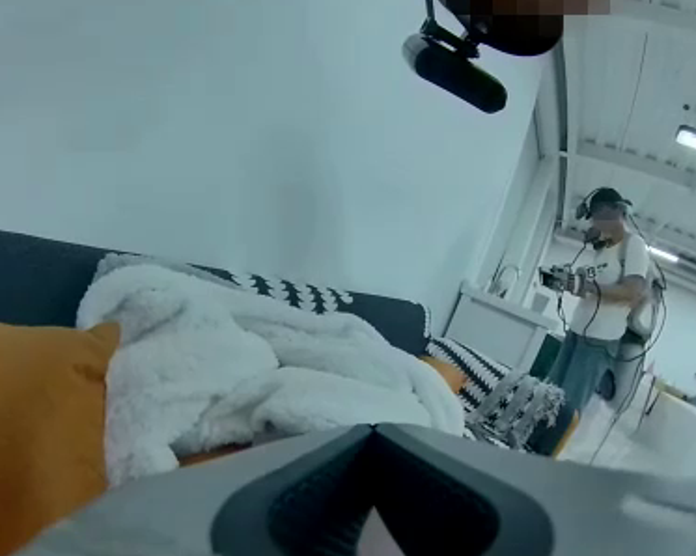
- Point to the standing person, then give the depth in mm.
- (607, 284), 967 mm
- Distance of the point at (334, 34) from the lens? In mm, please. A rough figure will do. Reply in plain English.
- The camera depth at the point at (334, 34) is 424 mm.
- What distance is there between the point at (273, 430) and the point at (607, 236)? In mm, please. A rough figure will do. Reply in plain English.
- The estimated distance from the point at (607, 236) to the point at (273, 430) is 1480 mm.
